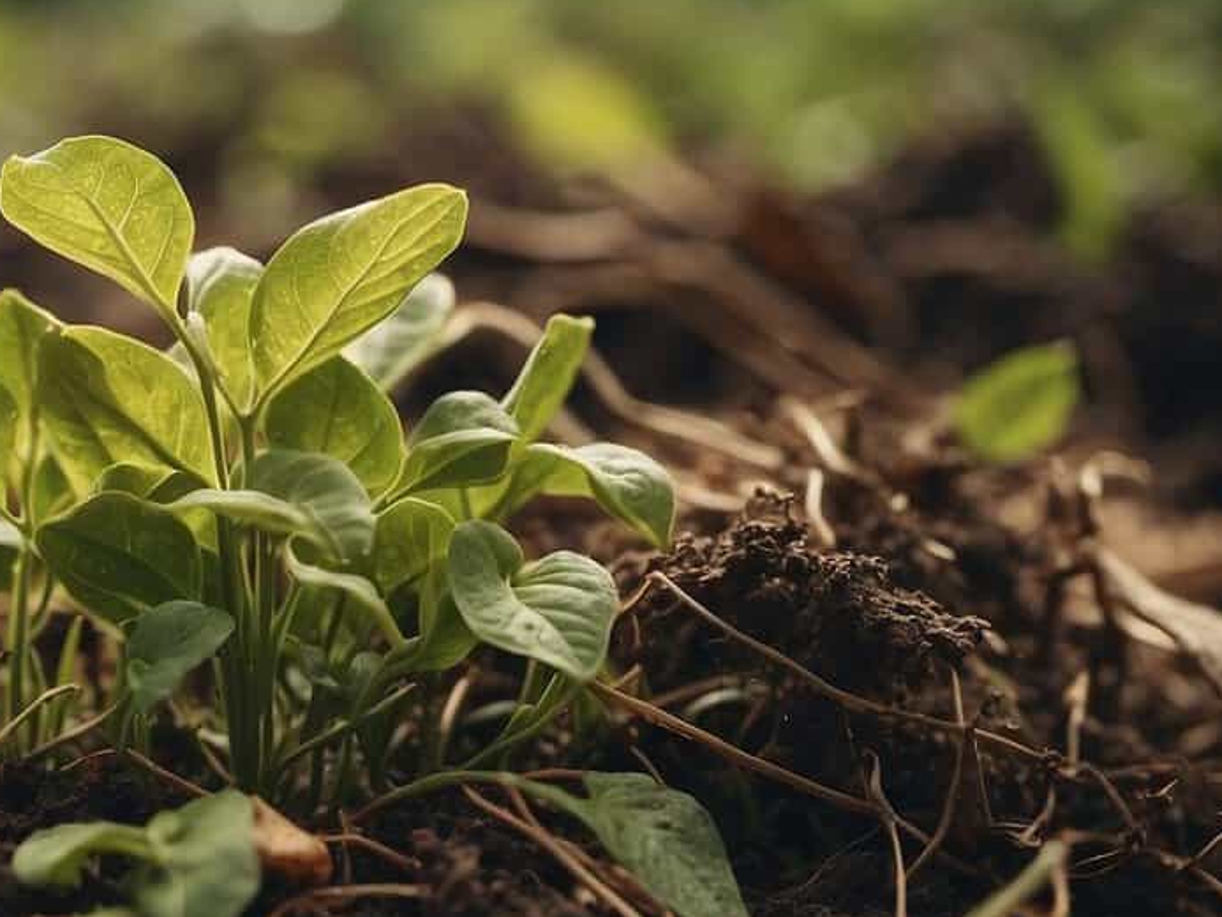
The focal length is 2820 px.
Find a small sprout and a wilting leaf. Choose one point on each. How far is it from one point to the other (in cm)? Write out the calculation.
Small sprout: at (1020, 402), depth ≈ 48.1 cm
Wilting leaf: at (660, 843), depth ≈ 36.7 cm
Gap in the image plane ≈ 10.4 cm
Depth gap = 48.1 - 36.7 = 11.4 cm
Straight-line distance = √(gap in the image plane² + depth gap²) = √(10.4² + 11.4²) = 15.4 cm
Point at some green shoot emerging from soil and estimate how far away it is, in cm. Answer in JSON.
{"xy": [203, 508], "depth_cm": 37.2}
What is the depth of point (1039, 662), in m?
0.449
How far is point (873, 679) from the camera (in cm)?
40.0
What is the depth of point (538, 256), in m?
0.634
